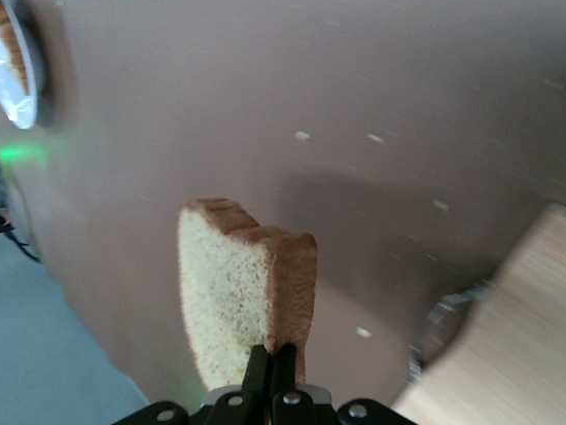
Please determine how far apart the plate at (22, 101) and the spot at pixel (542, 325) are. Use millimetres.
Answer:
about 765 mm
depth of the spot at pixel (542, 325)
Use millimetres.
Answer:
about 222 mm
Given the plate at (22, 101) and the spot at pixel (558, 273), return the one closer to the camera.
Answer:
the spot at pixel (558, 273)
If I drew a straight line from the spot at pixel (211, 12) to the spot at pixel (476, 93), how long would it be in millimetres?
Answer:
about 243 mm
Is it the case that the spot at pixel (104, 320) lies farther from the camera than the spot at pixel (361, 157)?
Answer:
yes
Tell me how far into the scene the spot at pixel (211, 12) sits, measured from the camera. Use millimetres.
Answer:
about 355 mm
